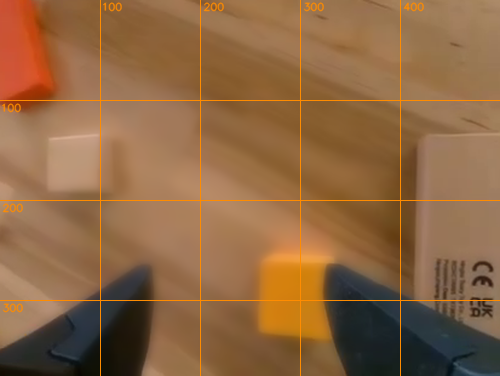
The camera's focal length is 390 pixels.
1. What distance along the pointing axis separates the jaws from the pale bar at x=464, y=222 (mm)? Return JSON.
{"value_mm": 46}
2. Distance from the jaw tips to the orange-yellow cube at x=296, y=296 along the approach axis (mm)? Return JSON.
{"value_mm": 50}
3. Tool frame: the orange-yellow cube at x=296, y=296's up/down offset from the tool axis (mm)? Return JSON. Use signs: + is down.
{"down_mm": 37}
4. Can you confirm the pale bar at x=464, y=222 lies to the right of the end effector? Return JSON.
{"value": true}
